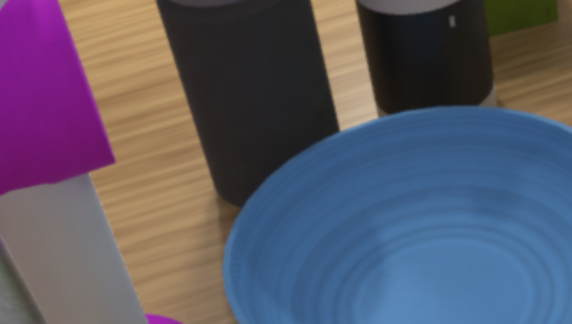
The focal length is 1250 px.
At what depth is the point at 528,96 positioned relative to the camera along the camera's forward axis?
0.666 m

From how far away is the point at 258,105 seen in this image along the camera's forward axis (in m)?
0.587

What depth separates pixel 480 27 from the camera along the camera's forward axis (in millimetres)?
625

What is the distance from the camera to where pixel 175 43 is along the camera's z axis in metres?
0.584

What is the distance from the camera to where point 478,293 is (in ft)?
1.805

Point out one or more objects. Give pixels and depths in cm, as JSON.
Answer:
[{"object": "bowl", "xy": [435, 254], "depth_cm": 57.6}, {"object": "jar", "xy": [244, 46], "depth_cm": 56.8}, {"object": "bottle", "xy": [420, 2], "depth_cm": 59.8}]

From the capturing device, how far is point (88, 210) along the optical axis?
0.448m

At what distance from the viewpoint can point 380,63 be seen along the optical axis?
63.3 cm

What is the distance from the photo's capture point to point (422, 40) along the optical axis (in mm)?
611
